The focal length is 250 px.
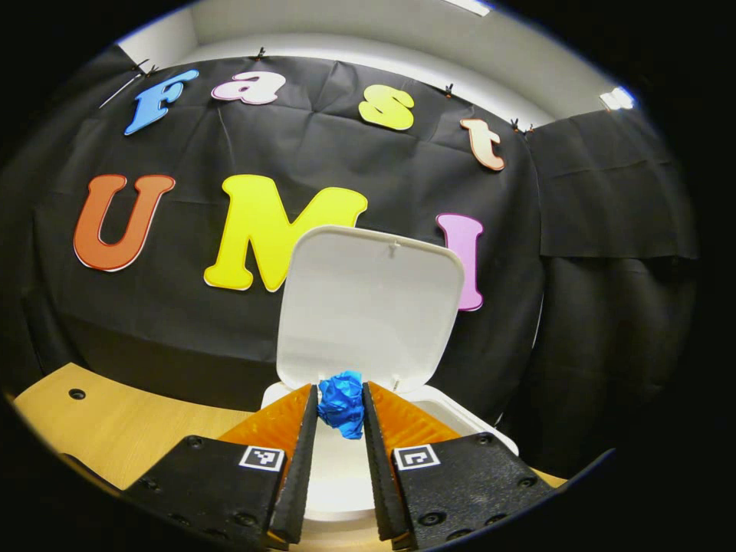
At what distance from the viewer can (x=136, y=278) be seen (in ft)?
1.197

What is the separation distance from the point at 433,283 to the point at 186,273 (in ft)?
1.615

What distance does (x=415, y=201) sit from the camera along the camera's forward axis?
705 millimetres

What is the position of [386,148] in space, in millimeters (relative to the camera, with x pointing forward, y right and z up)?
(679, 69, 458)

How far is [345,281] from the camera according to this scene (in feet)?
0.730

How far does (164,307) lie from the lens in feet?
1.285

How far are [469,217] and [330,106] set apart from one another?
60.2 cm

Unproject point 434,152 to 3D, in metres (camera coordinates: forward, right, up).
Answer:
(0.734, 0.241, 0.484)

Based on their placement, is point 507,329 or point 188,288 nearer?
point 188,288

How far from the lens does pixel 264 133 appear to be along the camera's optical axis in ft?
1.709

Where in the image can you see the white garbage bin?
(346, 479)

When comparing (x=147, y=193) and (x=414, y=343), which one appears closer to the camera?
(x=414, y=343)

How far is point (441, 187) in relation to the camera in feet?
2.396

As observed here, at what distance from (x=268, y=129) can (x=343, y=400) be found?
726mm

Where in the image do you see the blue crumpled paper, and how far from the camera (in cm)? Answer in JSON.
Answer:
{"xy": [342, 403], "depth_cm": 11.9}

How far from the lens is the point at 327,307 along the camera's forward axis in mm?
223

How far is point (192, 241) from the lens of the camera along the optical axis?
1.435 ft

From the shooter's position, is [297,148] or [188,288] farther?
[297,148]

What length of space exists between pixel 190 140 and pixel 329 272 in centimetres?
63.5
